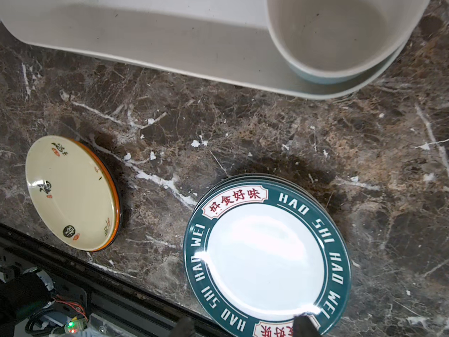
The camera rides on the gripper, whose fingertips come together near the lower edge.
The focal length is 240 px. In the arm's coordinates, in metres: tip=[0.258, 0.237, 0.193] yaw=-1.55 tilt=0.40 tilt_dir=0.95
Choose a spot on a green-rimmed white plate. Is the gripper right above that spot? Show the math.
Green-rimmed white plate: at (269, 271)
Spot straight below the gripper: (292, 212)
Offset right in the image ~ -0.022 m
Offset up in the image ~ -0.072 m
Image right, in the arm's axes = (cos(yaw), sin(yaw)) = (cos(-1.55), sin(-1.55)) = (0.021, -1.000)
Image up, in the arm's axes = (-sin(yaw), cos(yaw)) = (1.000, 0.021)
Move = offset right * image right + offset up * image up = -0.022 * (0.021, -1.000) + (-0.072) * (1.000, 0.021) = (-0.072, 0.020) m
Goal = tip + move = (0.258, 0.237) + (-0.072, 0.020) = (0.186, 0.257) m
Length of the move = sqrt((-0.072)**2 + 0.020**2) = 0.075 m
Lined up (within 0.02 m)? 0.075 >= 0.02, so no
